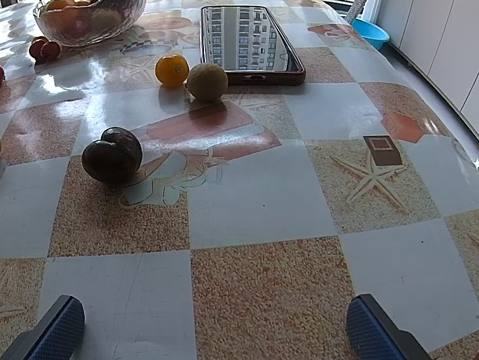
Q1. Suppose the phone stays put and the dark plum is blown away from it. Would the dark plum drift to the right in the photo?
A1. no

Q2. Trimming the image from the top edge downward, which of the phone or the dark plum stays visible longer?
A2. the dark plum

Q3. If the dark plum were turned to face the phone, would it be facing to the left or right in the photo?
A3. right

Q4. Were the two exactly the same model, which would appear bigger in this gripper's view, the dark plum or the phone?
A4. the dark plum

